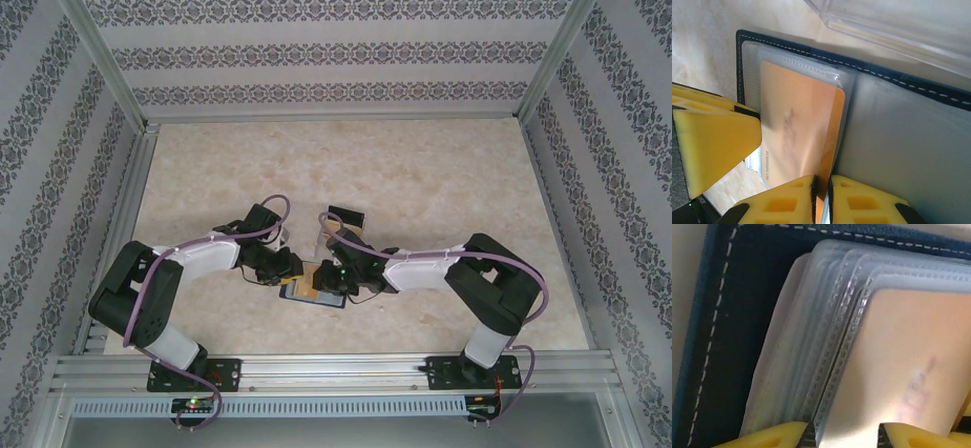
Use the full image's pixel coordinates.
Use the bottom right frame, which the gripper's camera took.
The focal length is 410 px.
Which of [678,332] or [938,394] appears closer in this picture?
[678,332]

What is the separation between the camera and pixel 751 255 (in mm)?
70

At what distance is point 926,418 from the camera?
117 millimetres

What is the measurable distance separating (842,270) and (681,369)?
3.5cm

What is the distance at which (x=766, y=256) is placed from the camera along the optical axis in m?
0.072

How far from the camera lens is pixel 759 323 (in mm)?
78

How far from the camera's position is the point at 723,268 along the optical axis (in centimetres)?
6.9

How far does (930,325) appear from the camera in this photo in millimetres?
97

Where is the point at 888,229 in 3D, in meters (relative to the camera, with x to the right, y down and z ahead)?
(0.015, -0.023, 0.087)

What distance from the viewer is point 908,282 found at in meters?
0.087

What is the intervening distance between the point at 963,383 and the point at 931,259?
4.4 centimetres

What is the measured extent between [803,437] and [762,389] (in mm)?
13

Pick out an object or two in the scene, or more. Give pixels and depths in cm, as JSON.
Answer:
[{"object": "card holder", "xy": [715, 341], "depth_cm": 7.6}]

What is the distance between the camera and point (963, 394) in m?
0.120

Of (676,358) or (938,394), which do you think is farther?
(938,394)

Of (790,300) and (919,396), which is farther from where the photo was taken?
(919,396)

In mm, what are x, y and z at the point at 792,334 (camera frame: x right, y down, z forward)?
(-5, 0, 79)
